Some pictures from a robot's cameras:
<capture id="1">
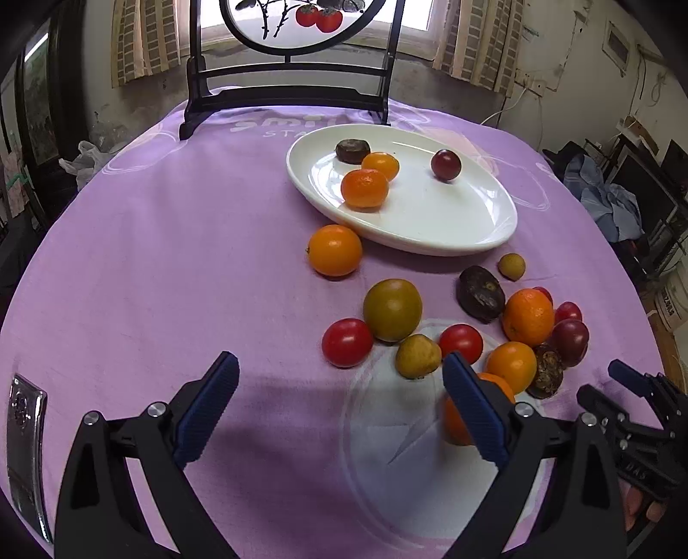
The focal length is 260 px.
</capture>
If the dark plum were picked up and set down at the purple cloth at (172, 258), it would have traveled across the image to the left.
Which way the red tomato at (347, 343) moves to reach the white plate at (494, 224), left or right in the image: right.
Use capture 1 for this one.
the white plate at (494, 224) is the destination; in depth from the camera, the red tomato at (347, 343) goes farther
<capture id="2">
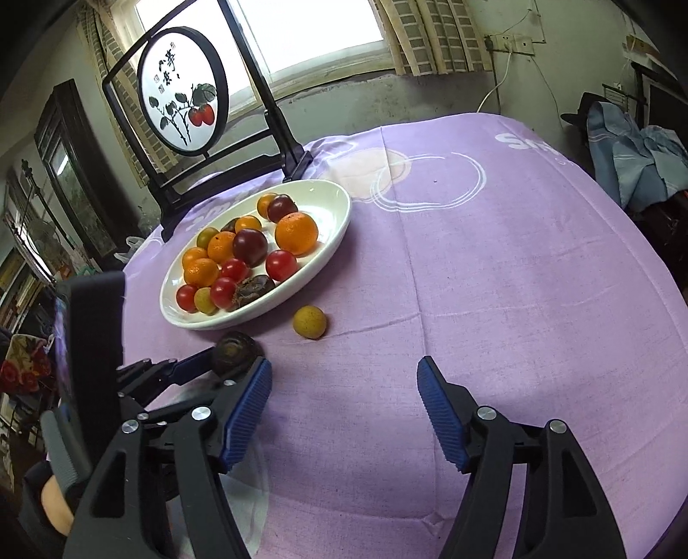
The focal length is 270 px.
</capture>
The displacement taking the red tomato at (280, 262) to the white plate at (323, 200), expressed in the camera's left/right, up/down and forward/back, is 1.2 inches right, 3.4 inches up and 3.3 inches forward.
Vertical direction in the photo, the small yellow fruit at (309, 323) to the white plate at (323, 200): up.
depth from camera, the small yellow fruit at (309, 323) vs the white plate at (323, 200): closer
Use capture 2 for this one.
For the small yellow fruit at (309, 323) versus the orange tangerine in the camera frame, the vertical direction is down.
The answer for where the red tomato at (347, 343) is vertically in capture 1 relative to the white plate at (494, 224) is down.
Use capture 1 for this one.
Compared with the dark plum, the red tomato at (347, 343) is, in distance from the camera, closer.
